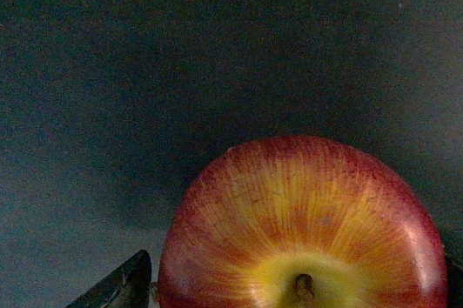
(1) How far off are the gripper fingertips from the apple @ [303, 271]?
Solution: 19 millimetres
